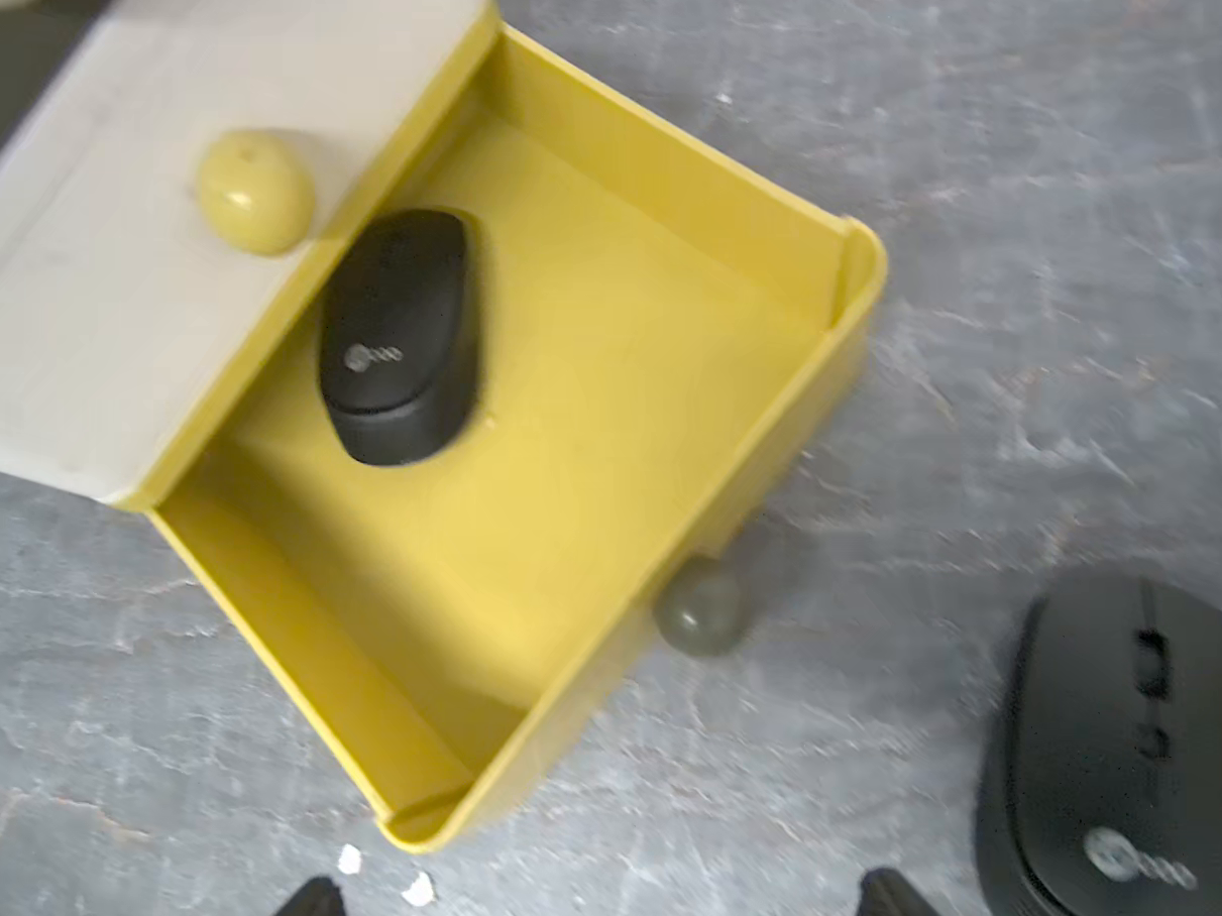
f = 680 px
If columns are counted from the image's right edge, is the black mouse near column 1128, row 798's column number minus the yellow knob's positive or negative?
negative
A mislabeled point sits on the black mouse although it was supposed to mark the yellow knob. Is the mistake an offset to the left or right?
right
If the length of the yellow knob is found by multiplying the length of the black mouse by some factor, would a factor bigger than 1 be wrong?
yes
